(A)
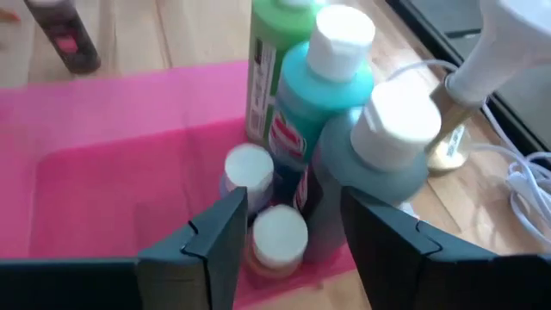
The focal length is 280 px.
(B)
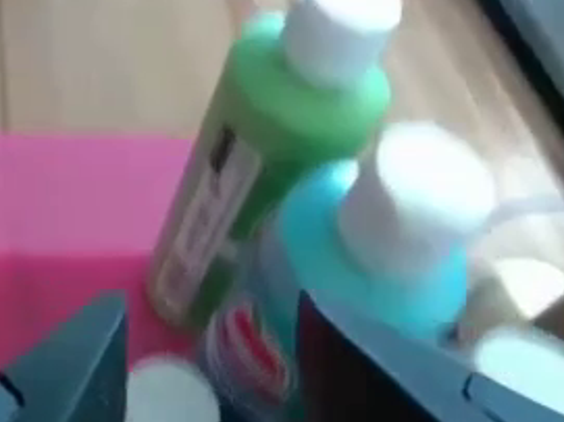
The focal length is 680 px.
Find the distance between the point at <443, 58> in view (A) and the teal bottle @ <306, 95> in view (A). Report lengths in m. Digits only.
0.341

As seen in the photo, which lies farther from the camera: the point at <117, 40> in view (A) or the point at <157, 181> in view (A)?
point at <117, 40> in view (A)

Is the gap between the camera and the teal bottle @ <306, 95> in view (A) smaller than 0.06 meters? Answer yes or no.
no

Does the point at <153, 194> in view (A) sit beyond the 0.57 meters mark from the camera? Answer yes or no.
no

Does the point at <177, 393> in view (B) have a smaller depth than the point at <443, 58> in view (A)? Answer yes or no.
yes

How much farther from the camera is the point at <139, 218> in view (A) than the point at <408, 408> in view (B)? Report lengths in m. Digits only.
0.157

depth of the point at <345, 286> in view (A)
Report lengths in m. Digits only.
0.221

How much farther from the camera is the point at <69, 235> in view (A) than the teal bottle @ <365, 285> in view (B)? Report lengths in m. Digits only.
0.059

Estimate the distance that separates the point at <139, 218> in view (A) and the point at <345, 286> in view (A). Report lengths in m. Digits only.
0.176

